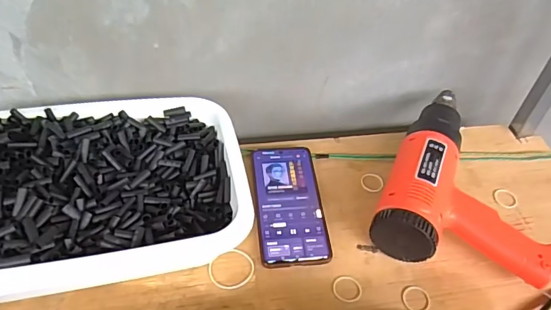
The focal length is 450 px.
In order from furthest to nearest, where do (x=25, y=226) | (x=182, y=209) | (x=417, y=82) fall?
(x=417, y=82) → (x=182, y=209) → (x=25, y=226)

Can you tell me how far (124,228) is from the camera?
418 mm

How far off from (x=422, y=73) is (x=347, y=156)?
0.186 metres

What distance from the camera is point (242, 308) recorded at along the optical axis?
449mm

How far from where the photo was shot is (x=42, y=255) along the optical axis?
0.383 m

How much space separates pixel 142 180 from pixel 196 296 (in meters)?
0.129

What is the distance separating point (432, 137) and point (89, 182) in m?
0.385

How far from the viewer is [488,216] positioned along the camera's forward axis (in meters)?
0.487

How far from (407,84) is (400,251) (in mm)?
290

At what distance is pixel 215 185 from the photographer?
1.536ft

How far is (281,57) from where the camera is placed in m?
0.590

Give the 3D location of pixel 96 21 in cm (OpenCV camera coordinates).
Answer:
(-20.3, -15.1, 51.1)

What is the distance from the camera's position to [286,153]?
1.897 ft

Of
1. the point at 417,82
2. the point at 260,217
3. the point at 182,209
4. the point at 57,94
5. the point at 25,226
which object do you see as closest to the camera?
the point at 25,226

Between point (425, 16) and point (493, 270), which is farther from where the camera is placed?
point (425, 16)

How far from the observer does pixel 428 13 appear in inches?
22.92

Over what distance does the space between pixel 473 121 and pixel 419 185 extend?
1.042ft

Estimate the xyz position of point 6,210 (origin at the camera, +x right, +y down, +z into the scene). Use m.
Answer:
(-0.240, 0.050, 0.410)

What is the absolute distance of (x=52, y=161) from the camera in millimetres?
453

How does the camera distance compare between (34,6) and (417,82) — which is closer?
(34,6)

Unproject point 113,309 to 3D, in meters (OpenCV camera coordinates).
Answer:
(-0.156, 0.150, 0.443)

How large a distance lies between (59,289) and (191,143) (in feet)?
0.630

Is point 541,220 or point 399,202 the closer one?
point 399,202
